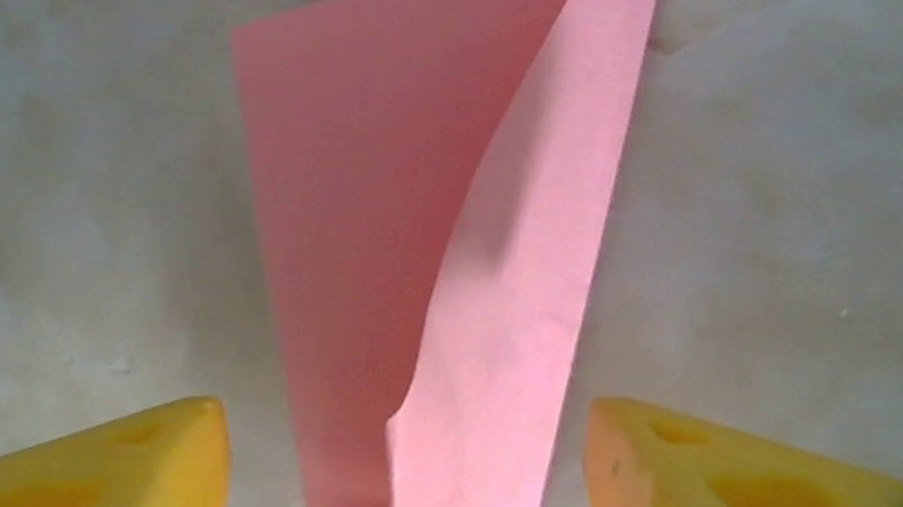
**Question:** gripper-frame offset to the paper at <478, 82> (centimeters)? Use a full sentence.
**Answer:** In the gripper frame, the offset from the fingertips to the paper at <478, 82> is 1.4cm to the right, 2.7cm up and 6.1cm forward.

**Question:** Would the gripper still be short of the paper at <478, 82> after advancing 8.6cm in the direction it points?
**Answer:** No.

